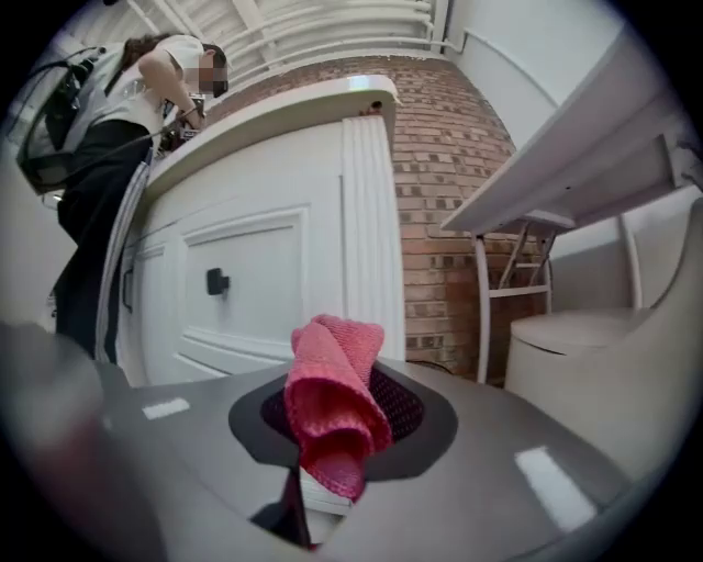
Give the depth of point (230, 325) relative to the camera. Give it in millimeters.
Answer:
172mm.
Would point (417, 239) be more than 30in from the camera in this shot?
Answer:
No.
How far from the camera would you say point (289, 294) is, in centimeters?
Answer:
16.1cm.
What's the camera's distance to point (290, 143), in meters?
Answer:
0.173m.
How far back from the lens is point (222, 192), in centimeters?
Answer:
18.5cm.
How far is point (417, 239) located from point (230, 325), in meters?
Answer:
0.621m.
